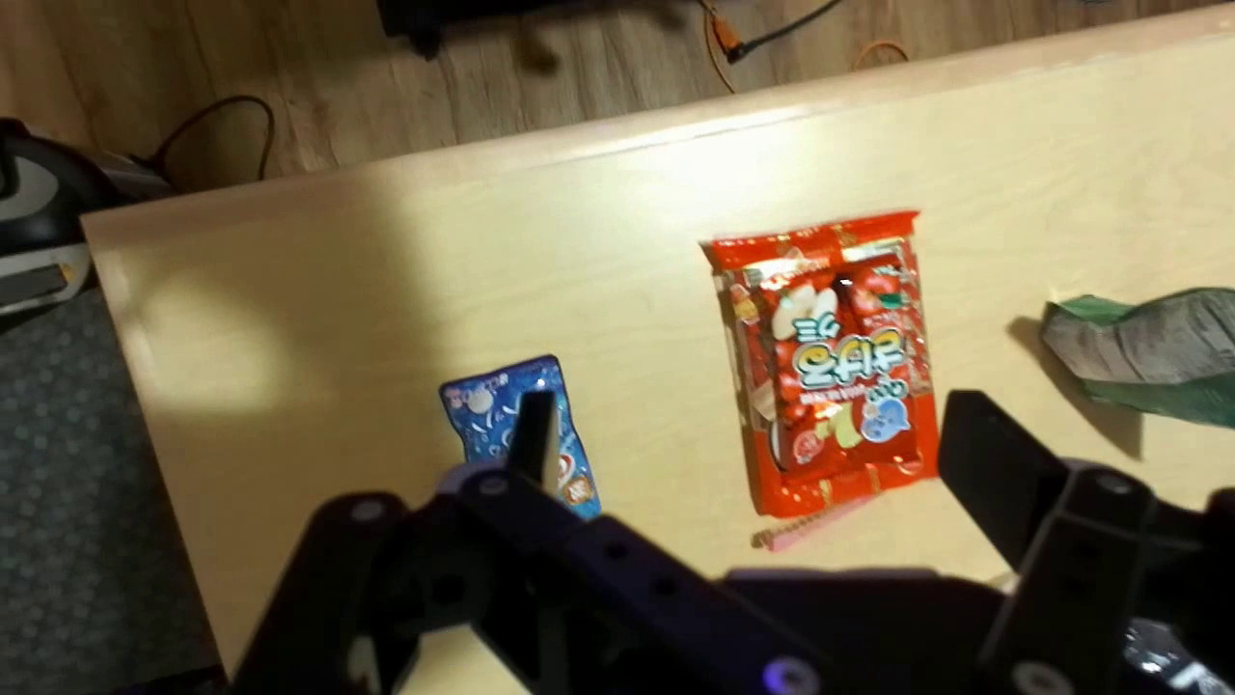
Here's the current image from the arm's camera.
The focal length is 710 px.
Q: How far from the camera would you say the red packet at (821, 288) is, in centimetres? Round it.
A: 48
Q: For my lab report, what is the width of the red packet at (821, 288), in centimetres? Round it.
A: 13
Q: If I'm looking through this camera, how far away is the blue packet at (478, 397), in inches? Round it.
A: 19
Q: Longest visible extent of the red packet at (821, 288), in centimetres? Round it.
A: 20
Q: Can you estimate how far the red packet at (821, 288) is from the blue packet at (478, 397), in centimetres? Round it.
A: 24
